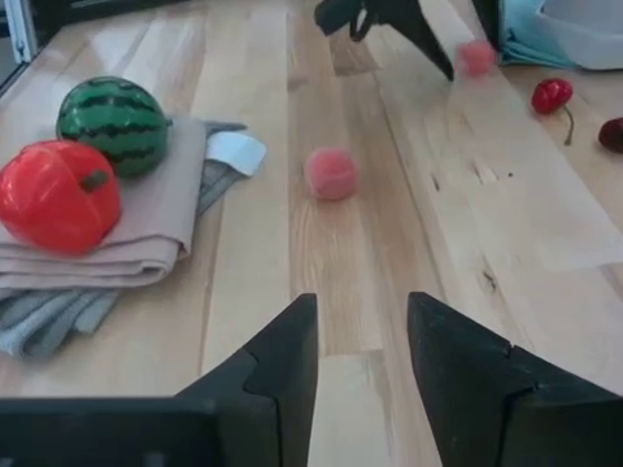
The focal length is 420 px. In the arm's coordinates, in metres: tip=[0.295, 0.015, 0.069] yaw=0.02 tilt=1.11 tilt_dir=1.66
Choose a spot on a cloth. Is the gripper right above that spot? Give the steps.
Cloth: pixel (531, 47)
Going straight down, the gripper lands at: (376, 425)
Error right in the picture ≈ 0.146 m
Error up in the picture ≈ 0.276 m
Picture right, in the arm's axes = (cos(yaw), sin(yaw)) = (cos(0.02), sin(0.02)) = (1.000, 0.020)
Picture up, in the arm's axes = (-sin(yaw), cos(yaw)) = (-0.020, 1.000)
Move = error right * picture right + error up * picture up = 0.146 * (1.000, 0.020) + 0.276 * (-0.020, 1.000) = (0.140, 0.279) m
New position = tip + move = (0.295, 0.015) + (0.140, 0.279) = (0.435, 0.294) m
Length of the move = sqrt(0.140^2 + 0.279^2) = 0.312 m
Lined up (within 0.02 m)? 0.312 >= 0.02, so no
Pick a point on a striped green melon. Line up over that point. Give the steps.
Striped green melon: pixel (112, 118)
Going straight down, the gripper lands at: (376, 425)
Error right in the picture ≈ -0.134 m
Error up in the picture ≈ 0.148 m
Picture right, in the arm's axes = (cos(yaw), sin(yaw)) = (cos(0.02), sin(0.02)) = (1.000, 0.020)
Picture up, in the arm's axes = (-sin(yaw), cos(yaw)) = (-0.020, 1.000)
Move = error right * picture right + error up * picture up = -0.134 * (1.000, 0.020) + 0.148 * (-0.020, 1.000) = (-0.137, 0.145) m
New position = tip + move = (0.295, 0.015) + (-0.137, 0.145) = (0.158, 0.160) m
Length of the move = sqrt((-0.137)^2 + 0.145^2) = 0.199 m
Already lined up (within 0.02 m)? 0.199 >= 0.02, so no
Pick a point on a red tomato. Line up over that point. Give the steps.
Red tomato: pixel (55, 193)
Going straight down, the gripper lands at: (376, 425)
Error right in the picture ≈ -0.145 m
Error up in the picture ≈ 0.092 m
Picture right, in the arm's axes = (cos(yaw), sin(yaw)) = (cos(0.02), sin(0.02)) = (1.000, 0.020)
Picture up, in the arm's axes = (-sin(yaw), cos(yaw)) = (-0.020, 1.000)
Move = error right * picture right + error up * picture up = -0.145 * (1.000, 0.020) + 0.092 * (-0.020, 1.000) = (-0.147, 0.089) m
New position = tip + move = (0.295, 0.015) + (-0.147, 0.089) = (0.148, 0.104) m
Length of the move = sqrt((-0.147)^2 + 0.089^2) = 0.172 m
Already lined up (within 0.02 m)? 0.172 >= 0.02, so no
